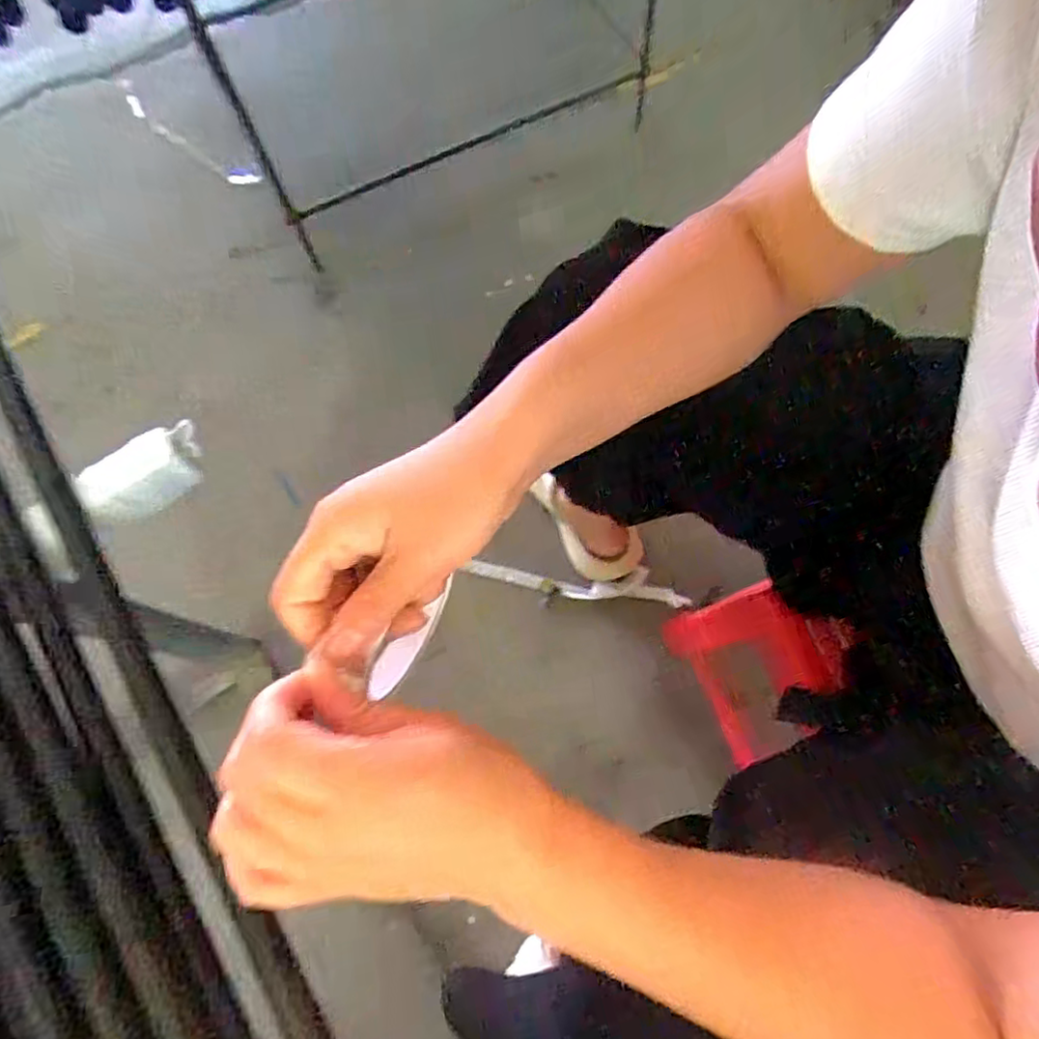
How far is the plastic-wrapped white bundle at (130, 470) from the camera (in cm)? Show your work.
Edge pixels: (83, 506), (200, 447)
Actual span ≈ 7.4 cm
Apparent span = √((200 - 83)² + (506 - 447)²) = 131 px
Focal length ≈ 630 px
Distance from the camera = focal length × actual span / apparent span = 630 × 7.4 / 131 = 35.6 cm
